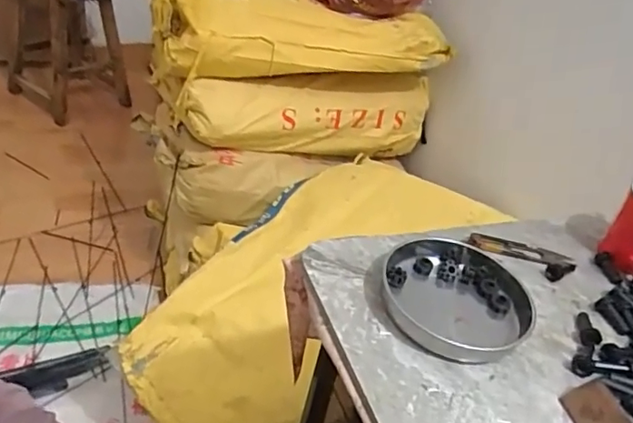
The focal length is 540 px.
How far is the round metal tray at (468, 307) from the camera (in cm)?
51.6
